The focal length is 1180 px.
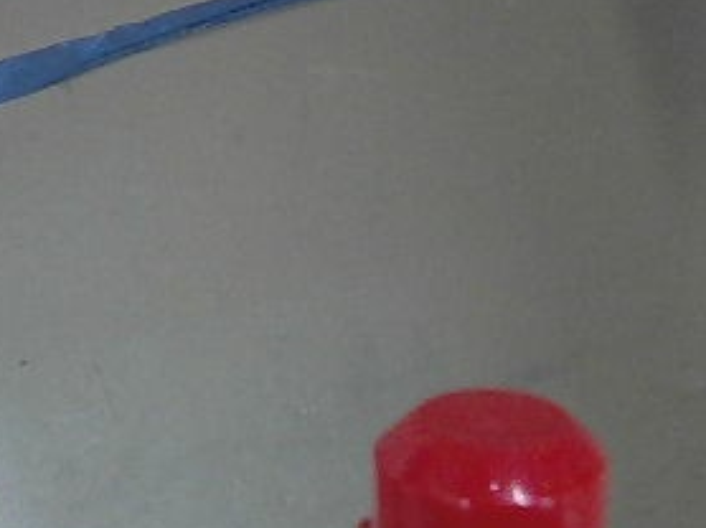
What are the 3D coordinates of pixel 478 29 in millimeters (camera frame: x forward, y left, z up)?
(297, -31, 59)

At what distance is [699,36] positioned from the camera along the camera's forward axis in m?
0.30

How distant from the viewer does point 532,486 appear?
0.12m

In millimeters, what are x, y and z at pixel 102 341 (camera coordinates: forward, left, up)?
(307, 64, -20)

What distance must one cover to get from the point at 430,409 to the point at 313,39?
175mm

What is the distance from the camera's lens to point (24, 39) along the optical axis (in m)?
0.30

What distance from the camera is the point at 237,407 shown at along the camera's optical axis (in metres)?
0.31

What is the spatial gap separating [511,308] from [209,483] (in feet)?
0.30

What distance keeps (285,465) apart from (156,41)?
0.373ft

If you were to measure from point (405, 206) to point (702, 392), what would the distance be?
0.09 m

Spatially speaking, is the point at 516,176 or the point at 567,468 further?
the point at 516,176

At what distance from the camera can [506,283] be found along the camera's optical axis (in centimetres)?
30.6

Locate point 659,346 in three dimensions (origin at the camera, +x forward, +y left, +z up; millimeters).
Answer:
(309, -81, -22)

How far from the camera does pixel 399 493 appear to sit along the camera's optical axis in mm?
129

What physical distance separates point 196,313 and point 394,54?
83mm

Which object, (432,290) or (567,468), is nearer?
(567,468)

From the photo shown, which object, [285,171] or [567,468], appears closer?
[567,468]

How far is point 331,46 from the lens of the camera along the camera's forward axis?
29.7 cm

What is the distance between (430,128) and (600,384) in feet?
0.27

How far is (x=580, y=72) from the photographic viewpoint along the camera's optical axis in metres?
0.30

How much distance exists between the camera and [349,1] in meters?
0.30
